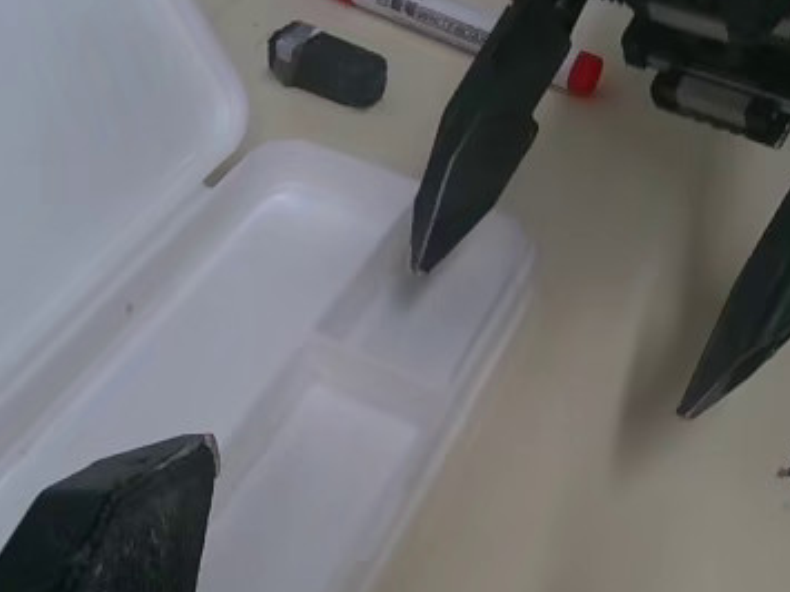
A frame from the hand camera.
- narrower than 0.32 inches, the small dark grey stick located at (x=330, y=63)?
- No.
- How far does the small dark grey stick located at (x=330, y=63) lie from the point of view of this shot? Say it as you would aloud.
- Eleven inches.
